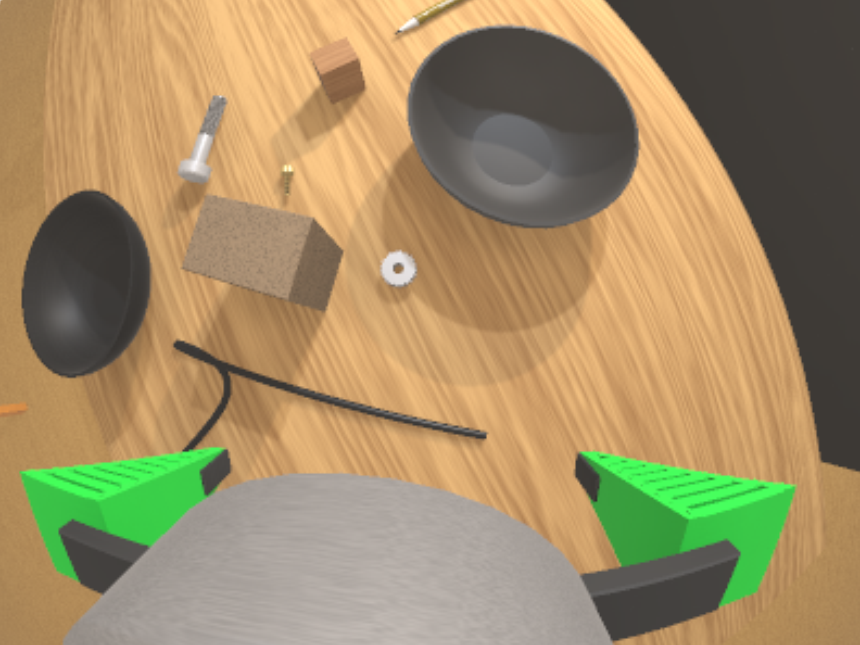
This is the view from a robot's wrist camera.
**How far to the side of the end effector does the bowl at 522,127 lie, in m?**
right: 0.09 metres

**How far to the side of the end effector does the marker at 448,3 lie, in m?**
right: 0.03 metres

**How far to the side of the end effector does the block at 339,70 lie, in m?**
left: 0.06 metres

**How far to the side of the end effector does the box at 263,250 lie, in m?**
left: 0.09 metres

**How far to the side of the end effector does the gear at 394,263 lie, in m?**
left: 0.02 metres

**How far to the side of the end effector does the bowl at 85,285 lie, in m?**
left: 0.33 metres

